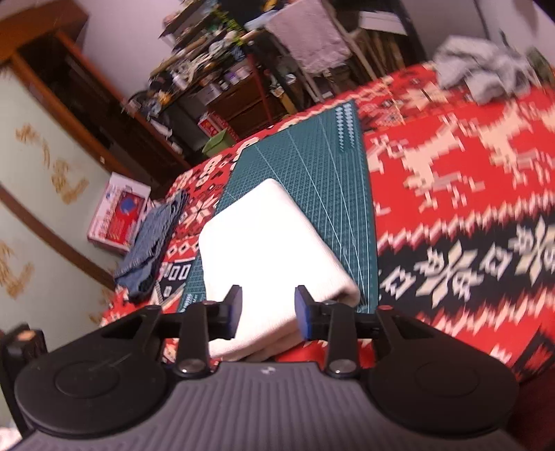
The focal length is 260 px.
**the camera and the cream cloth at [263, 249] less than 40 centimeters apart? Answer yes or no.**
yes

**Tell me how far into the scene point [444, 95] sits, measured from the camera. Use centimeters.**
28.8 centimeters

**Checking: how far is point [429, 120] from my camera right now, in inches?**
11.1 inches

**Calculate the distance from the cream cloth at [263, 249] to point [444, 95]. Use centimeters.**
36.1 centimeters

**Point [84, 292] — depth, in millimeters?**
1344 millimeters

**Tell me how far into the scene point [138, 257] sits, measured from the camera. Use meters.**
0.511 meters

